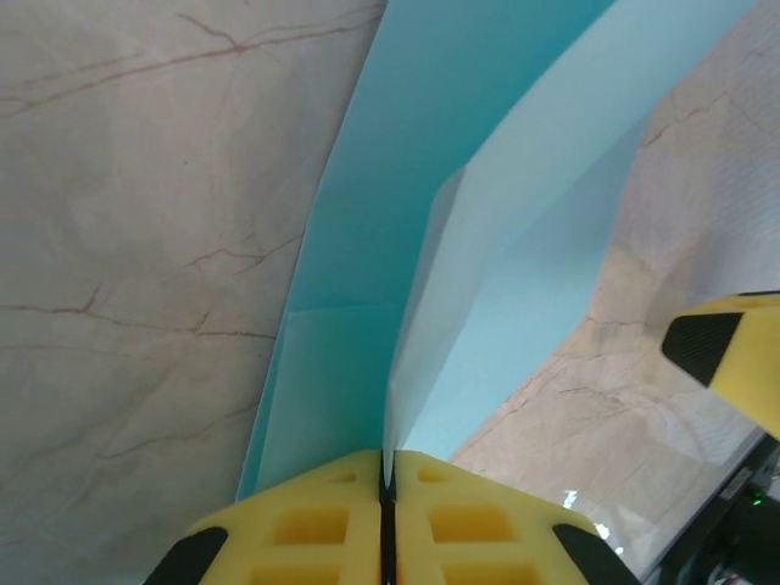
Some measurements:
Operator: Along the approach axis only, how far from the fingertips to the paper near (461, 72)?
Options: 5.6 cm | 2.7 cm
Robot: 2.7 cm
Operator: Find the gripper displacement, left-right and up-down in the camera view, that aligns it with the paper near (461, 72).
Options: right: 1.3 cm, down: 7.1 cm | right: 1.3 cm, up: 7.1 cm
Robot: right: 1.3 cm, up: 7.1 cm
